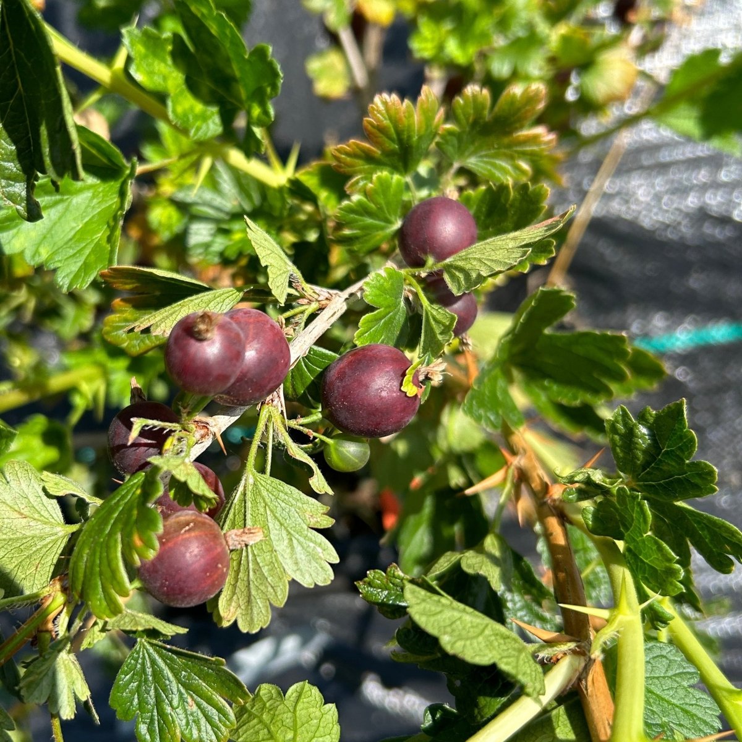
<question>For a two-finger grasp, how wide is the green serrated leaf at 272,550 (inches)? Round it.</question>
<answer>I'd estimate 1 in.</answer>
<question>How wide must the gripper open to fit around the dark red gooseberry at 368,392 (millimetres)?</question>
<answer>About 15 mm, judging by the image.</answer>
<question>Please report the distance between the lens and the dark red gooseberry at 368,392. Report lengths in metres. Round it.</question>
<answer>Roughly 0.15 m from the viewpoint.</answer>
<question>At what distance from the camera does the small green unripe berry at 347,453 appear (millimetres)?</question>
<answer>Depth: 169 mm.</answer>
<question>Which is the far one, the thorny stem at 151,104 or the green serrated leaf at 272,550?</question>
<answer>The thorny stem sits farther back.</answer>
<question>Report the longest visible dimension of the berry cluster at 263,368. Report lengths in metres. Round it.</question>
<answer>It's about 0.07 m long.</answer>
